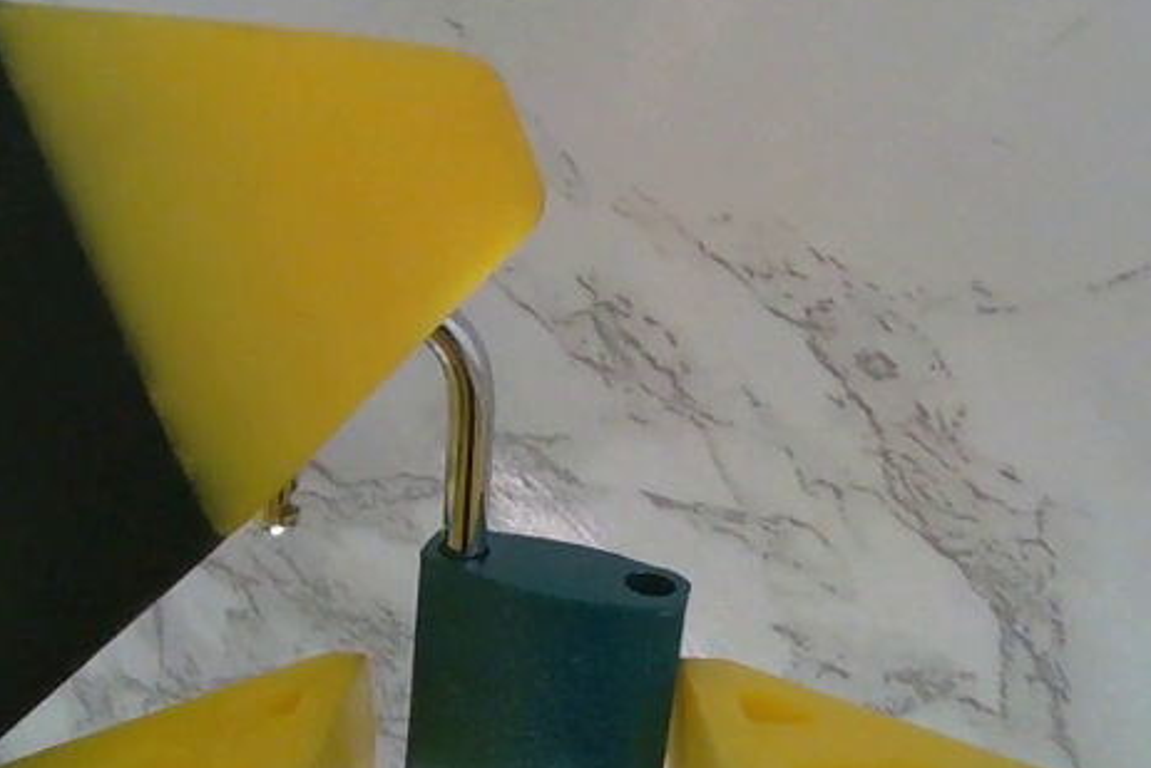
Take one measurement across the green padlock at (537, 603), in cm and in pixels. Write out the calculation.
True size ~ 2.5 cm
Edges: (418, 596), (683, 612)
Apparent size = sqrt((683 - 418)**2 + (612 - 596)**2) = 265 px
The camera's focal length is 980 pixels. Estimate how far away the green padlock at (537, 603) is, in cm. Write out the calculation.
Distance = focal length * true size / apparent size = 980 * 2.5 / 265 = 9.2 cm
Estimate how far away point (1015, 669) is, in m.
0.14
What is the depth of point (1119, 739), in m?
0.13
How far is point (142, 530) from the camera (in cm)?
6.3
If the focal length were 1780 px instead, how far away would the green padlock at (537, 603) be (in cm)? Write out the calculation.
Distance = focal length * true size / apparent size = 1780 * 2.5 / 265 = 16.8 cm
